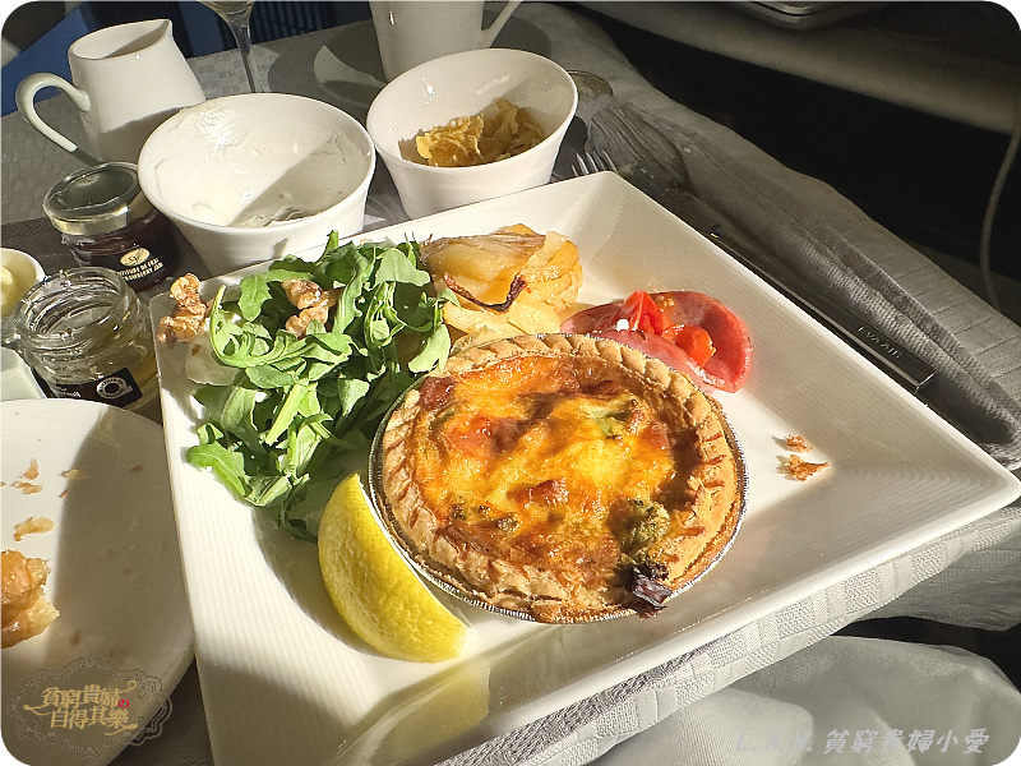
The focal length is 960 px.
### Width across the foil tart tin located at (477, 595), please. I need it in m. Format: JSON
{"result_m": 0.103}

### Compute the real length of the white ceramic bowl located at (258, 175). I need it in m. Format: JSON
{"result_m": 0.091}

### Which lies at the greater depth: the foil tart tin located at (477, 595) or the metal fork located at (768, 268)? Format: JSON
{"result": "metal fork"}

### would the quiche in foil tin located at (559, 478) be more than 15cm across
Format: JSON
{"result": false}

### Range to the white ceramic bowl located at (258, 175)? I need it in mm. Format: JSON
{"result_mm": 387}

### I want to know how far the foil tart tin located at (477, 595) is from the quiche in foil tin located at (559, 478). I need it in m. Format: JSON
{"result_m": 0.041}

